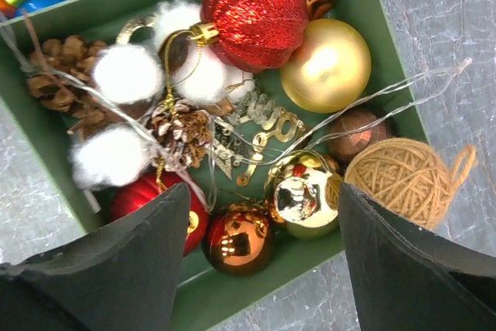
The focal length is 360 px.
Turning the photo 90 degrees so its right edge becomes the bottom, would the pinecone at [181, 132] be above or below the gripper?
Answer: Above.
For 'the gripper does not have the twine ball on its ___ side' to be inaccurate in the camera view, which word goes in the blank, right or left?
Answer: Right.
Someone behind the camera has a finger on the pinecone. Should I tell them to slide it right or left to reach the twine ball?
Answer: Right.
